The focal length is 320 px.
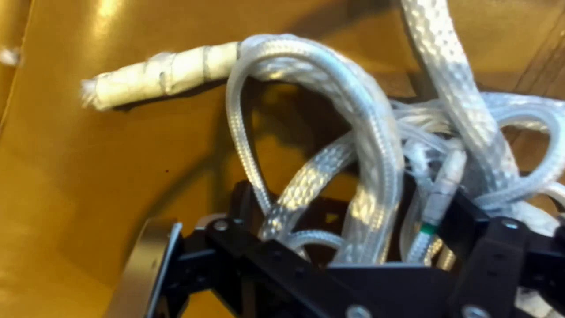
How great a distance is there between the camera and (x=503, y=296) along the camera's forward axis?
0.07 meters

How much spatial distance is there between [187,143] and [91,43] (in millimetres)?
64

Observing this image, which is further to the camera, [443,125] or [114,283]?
[114,283]

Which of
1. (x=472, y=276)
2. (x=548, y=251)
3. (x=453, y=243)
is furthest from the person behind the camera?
(x=453, y=243)

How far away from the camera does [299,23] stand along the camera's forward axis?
0.15m

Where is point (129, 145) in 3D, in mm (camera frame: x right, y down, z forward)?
(-75, -7, 159)

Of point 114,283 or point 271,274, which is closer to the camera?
point 271,274

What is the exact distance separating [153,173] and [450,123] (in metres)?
0.14

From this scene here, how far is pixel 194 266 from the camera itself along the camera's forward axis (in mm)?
112

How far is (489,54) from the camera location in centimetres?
15.3

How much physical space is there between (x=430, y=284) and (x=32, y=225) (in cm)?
18.4

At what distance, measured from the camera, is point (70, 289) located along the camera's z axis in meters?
0.17

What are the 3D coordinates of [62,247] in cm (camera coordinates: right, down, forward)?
(-11.3, 4.6, 16.7)

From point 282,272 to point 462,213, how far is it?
0.09 metres

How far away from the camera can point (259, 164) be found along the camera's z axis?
16.0cm

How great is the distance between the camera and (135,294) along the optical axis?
0.08 m

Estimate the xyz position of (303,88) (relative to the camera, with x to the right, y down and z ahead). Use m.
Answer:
(0.010, -0.033, 0.152)

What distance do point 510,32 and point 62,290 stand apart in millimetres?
257

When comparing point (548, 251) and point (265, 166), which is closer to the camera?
point (548, 251)

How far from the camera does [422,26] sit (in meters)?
0.14

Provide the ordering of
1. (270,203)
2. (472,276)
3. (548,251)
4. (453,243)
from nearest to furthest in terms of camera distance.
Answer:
(472,276), (548,251), (453,243), (270,203)

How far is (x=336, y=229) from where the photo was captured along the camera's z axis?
6.51 inches

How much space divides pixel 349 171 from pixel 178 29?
105mm
